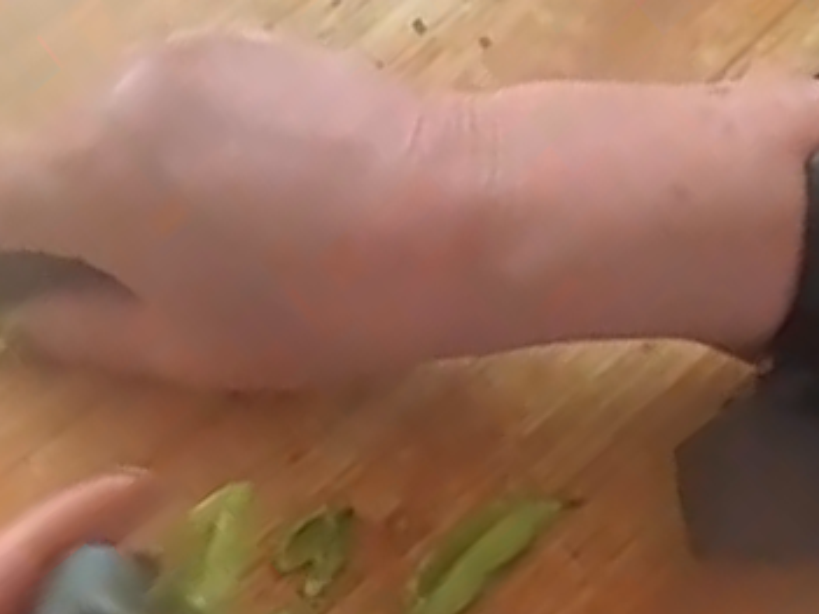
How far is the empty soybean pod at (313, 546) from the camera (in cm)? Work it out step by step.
Opposite edges: (343, 506), (287, 574)
Physical span: about 2.0 cm
Span in pixels = sqrt((343 - 287)^2 + (574 - 506)^2) = 88 px
Focal length: about 1420 px
Depth = focal length * physical span / span in pixels = 1420 * 2.0 / 88 = 32.3 cm
